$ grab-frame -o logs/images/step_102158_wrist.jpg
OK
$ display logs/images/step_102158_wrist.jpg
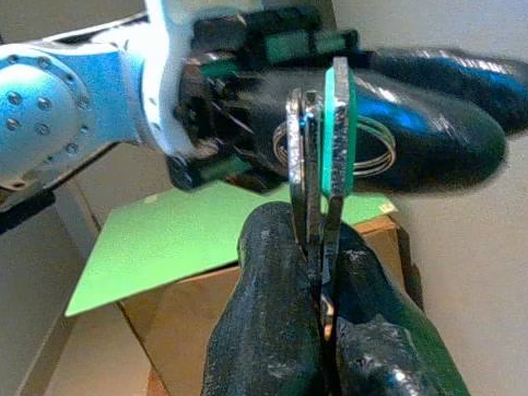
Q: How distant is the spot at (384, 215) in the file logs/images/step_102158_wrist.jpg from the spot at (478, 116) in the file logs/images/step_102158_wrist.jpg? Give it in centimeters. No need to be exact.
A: 71 centimetres
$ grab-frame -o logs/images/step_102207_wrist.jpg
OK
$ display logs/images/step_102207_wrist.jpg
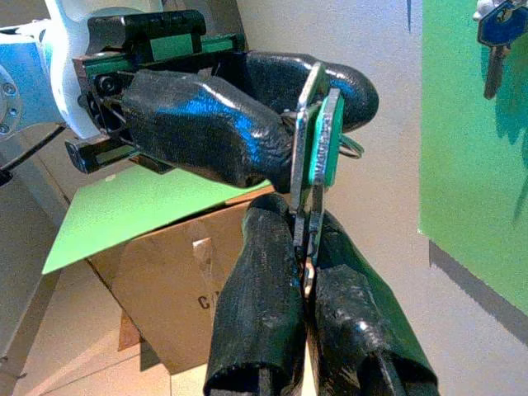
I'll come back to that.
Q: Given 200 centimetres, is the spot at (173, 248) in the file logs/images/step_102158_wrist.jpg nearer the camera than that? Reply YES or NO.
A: YES
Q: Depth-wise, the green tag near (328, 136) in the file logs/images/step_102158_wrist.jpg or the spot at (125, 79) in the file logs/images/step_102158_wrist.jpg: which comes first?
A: the green tag near (328, 136) in the file logs/images/step_102158_wrist.jpg
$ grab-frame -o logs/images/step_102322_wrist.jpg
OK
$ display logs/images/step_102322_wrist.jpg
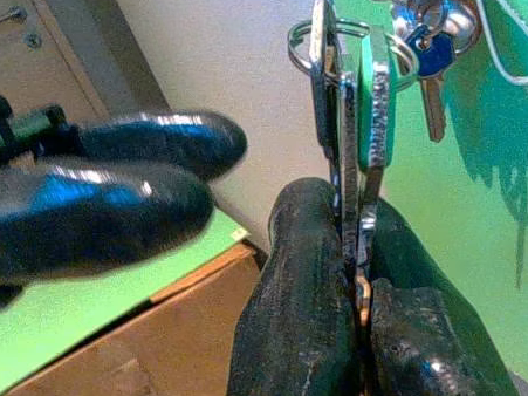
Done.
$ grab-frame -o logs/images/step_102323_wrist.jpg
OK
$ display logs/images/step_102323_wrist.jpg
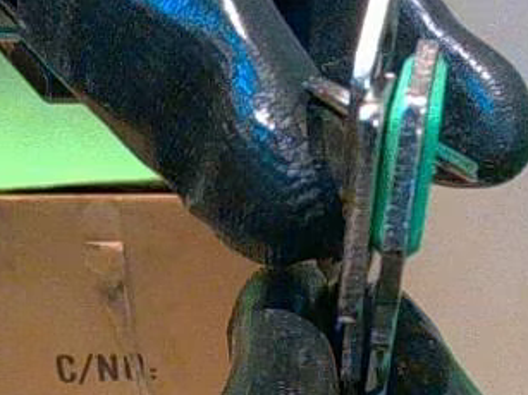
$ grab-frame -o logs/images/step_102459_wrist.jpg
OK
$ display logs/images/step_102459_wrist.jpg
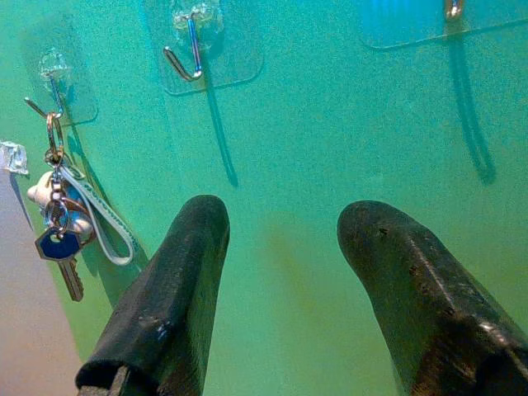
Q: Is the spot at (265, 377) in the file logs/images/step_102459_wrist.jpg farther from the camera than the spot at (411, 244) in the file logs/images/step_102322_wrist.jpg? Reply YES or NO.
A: YES
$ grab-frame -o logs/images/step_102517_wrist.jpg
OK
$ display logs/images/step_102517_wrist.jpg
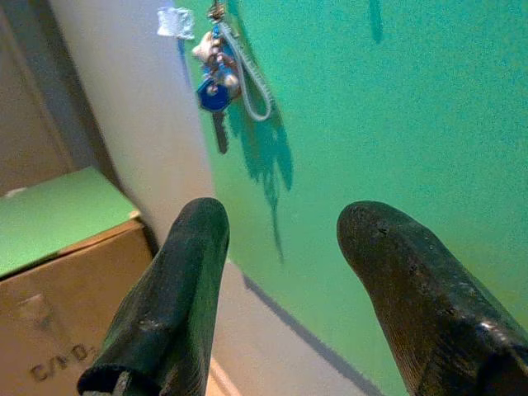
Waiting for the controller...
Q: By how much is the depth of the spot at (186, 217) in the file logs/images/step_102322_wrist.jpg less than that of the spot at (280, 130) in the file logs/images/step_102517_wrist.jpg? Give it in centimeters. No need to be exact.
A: 11 centimetres
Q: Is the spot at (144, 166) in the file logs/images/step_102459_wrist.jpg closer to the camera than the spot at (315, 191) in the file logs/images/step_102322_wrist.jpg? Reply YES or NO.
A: NO
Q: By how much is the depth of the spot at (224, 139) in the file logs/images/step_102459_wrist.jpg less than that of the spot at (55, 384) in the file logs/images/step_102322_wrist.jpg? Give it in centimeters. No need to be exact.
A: 59 centimetres
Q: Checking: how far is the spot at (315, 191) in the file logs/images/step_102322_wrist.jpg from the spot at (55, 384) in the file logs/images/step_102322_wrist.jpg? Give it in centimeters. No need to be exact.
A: 78 centimetres
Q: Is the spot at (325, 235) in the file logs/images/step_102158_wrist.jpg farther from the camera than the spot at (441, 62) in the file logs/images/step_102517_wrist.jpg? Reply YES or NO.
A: NO
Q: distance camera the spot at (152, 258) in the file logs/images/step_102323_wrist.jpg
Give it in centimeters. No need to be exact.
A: 78 centimetres
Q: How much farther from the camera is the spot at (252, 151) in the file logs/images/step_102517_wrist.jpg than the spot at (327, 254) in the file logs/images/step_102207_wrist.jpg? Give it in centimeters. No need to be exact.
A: 19 centimetres
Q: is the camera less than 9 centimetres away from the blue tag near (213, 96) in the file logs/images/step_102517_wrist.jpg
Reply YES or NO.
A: NO
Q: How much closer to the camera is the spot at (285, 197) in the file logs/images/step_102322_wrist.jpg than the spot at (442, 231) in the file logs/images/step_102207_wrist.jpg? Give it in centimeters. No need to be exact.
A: 22 centimetres
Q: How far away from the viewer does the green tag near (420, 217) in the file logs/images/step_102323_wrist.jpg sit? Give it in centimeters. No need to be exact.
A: 7 centimetres
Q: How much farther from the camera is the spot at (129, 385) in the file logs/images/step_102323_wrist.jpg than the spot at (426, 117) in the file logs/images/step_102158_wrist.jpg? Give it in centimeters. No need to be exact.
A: 79 centimetres
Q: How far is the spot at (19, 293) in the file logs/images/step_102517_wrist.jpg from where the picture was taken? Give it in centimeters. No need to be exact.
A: 68 centimetres
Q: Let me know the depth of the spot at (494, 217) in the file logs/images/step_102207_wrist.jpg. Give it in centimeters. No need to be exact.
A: 25 centimetres
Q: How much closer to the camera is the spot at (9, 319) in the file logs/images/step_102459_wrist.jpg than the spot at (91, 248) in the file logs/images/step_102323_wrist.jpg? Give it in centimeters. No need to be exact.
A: 41 centimetres
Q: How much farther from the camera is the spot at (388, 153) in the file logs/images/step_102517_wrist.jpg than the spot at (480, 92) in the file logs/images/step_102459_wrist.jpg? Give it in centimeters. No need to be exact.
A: 6 centimetres
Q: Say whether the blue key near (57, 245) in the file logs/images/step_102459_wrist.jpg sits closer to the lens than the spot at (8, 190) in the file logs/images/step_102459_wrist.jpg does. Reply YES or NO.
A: YES
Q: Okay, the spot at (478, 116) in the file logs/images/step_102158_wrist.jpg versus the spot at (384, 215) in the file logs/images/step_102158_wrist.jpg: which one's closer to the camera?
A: the spot at (478, 116) in the file logs/images/step_102158_wrist.jpg
